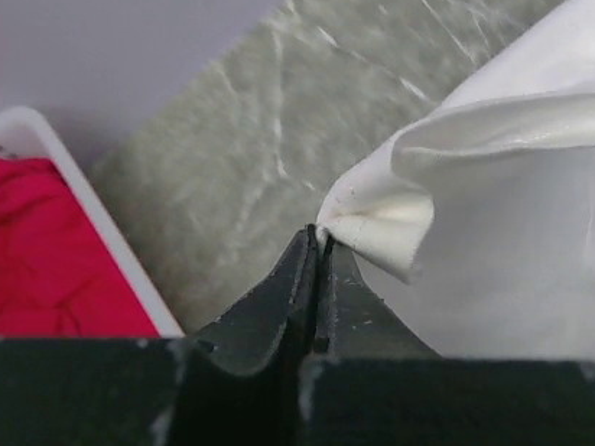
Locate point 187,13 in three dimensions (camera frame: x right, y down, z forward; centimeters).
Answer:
(-10.5, -20.1, 53.7)

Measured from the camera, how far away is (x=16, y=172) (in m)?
0.511

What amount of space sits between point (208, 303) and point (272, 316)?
437 millimetres

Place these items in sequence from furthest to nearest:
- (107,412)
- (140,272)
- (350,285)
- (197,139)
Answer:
(197,139) > (140,272) > (350,285) > (107,412)

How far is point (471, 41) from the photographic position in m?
0.503

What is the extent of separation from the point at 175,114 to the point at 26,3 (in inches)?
6.97

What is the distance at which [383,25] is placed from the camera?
1.768ft

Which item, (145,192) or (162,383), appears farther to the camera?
(145,192)

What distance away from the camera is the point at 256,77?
571mm

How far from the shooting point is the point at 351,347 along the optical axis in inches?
3.07

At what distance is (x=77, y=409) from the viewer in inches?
1.32

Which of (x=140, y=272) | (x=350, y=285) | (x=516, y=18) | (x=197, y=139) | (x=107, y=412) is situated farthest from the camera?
(x=197, y=139)

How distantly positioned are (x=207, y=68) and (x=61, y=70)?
0.474 ft

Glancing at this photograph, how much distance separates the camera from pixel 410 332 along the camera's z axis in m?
0.085

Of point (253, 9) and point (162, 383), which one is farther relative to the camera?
point (253, 9)

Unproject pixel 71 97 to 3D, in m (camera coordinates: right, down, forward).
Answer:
(-0.210, -0.118, 0.538)

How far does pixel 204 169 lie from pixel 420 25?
253 millimetres

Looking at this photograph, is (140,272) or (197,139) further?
(197,139)

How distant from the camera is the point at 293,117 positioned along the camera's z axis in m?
0.543

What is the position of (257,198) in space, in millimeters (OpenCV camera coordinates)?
(-36, -24, 531)

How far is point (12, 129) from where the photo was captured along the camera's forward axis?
0.511 meters

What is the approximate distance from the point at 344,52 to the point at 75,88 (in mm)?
255

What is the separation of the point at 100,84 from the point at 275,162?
182mm
